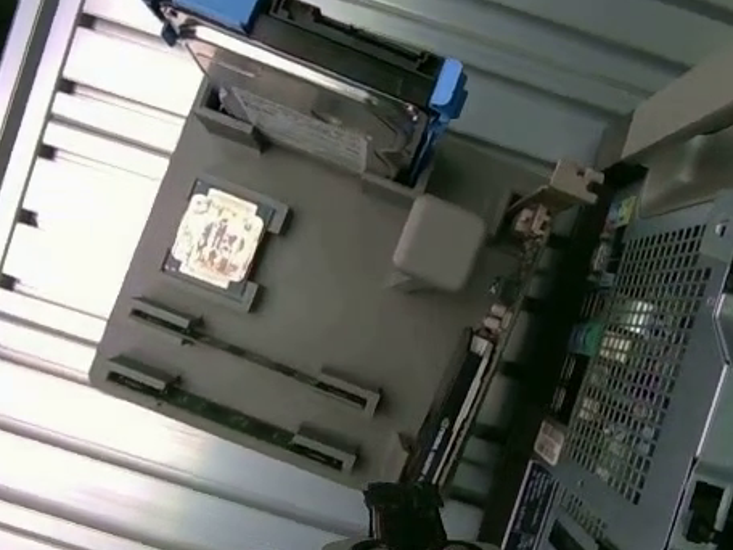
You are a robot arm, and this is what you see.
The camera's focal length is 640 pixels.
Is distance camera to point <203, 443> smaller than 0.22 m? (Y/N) N
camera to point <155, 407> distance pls The camera is 0.361 m from point <155, 407>.
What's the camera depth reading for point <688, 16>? Looks like 0.379 m.
